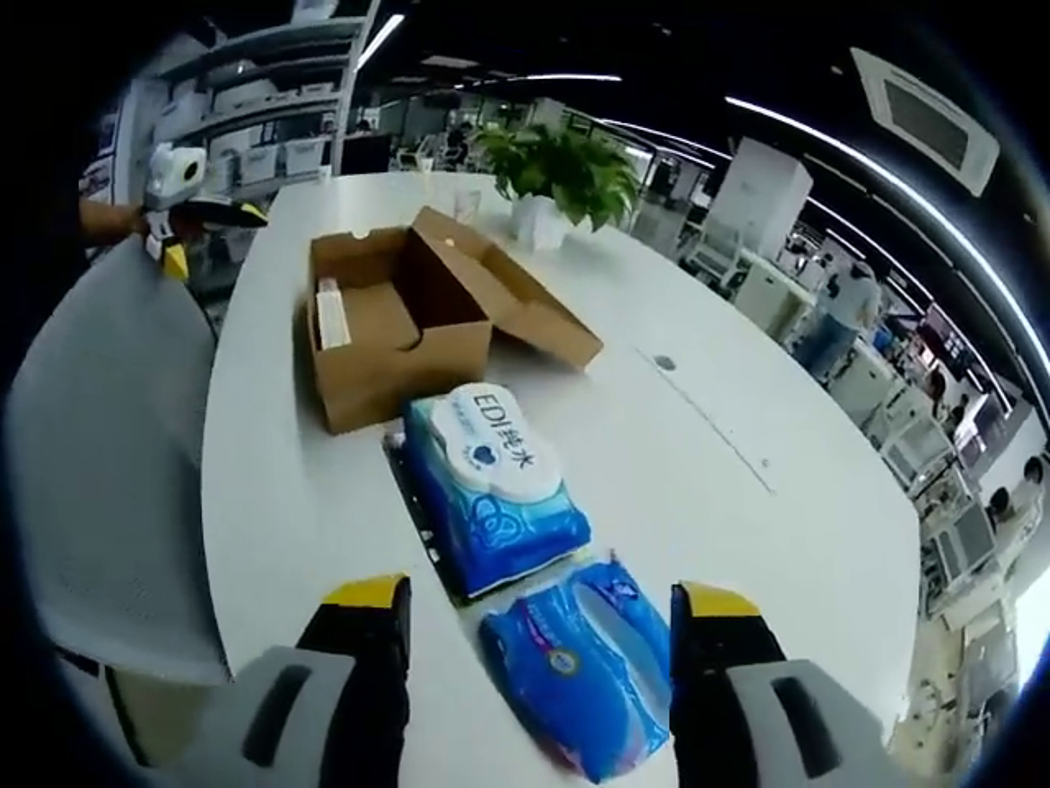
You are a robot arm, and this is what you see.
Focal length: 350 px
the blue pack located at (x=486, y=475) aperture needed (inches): 4
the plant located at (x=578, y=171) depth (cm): 57
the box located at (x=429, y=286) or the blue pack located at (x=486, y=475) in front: blue pack
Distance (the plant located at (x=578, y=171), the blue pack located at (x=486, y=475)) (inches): 26
